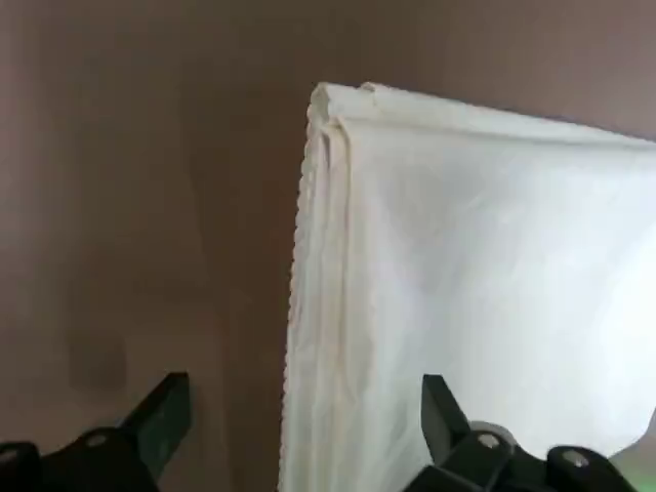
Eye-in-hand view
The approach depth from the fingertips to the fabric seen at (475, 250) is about 5.0 cm.
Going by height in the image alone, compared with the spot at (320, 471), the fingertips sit higher.
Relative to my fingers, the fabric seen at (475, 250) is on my right.
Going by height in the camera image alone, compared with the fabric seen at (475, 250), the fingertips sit lower.
